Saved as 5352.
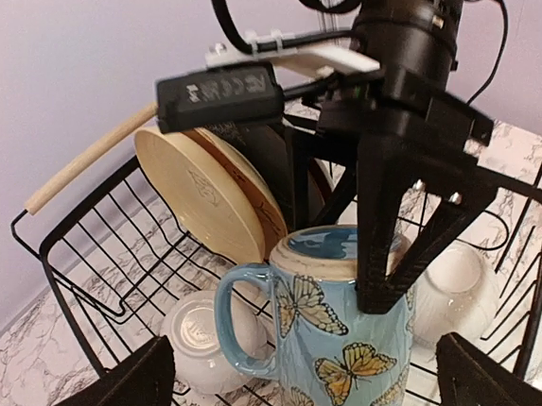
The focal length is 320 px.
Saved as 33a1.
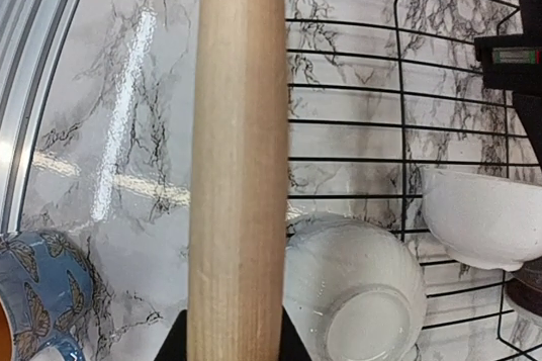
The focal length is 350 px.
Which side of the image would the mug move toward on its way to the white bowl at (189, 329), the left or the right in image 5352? left
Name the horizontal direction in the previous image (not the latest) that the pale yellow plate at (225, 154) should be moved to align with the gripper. right
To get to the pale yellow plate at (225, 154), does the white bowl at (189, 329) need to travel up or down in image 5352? up
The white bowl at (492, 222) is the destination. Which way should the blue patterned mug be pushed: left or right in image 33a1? right
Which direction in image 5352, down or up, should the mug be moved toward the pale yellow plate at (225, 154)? up
